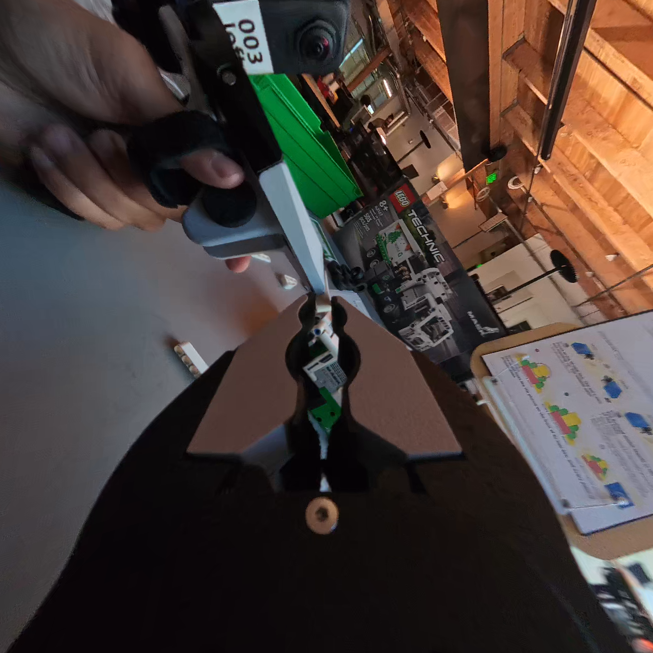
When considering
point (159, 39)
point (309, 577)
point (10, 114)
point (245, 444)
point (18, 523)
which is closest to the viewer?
point (309, 577)

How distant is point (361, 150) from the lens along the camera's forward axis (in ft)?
5.894

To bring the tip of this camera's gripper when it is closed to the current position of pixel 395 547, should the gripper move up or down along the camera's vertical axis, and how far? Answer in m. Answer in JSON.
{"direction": "down", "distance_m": 0.052}

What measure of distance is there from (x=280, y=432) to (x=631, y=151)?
18.362 feet

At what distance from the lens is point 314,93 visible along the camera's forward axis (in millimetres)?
2980

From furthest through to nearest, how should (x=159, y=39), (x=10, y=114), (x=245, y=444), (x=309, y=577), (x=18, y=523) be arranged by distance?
(x=159, y=39), (x=10, y=114), (x=18, y=523), (x=245, y=444), (x=309, y=577)

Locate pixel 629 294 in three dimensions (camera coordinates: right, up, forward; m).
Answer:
(5.485, 0.581, 4.956)

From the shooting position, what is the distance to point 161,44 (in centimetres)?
14.7

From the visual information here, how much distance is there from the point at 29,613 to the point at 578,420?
639mm

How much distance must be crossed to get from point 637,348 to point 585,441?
0.726 feet

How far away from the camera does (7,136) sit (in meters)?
0.127

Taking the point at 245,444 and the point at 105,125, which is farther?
the point at 105,125

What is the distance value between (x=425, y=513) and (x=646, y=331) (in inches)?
29.59

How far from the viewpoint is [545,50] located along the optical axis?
153.98 inches

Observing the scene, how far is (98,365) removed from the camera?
0.467 ft

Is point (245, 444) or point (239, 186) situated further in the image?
point (239, 186)

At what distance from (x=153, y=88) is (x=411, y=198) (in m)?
0.498

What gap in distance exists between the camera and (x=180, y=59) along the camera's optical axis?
13.2 cm

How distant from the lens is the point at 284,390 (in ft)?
0.262

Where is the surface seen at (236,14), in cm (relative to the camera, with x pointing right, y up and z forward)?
(-4.9, 17.0, 14.9)

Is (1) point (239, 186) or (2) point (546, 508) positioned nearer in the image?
(2) point (546, 508)

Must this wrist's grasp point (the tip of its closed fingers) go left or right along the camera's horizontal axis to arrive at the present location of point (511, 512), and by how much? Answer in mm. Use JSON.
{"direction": "right", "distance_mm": 37}

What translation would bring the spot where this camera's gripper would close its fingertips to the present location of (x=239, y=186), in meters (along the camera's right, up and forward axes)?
(-0.043, 0.054, -0.016)

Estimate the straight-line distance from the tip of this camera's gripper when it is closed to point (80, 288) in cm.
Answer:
13.7

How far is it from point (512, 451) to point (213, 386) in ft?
0.261

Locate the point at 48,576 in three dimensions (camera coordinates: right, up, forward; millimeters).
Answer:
(-100, -90, 98)

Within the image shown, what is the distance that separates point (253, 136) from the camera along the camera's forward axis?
123mm
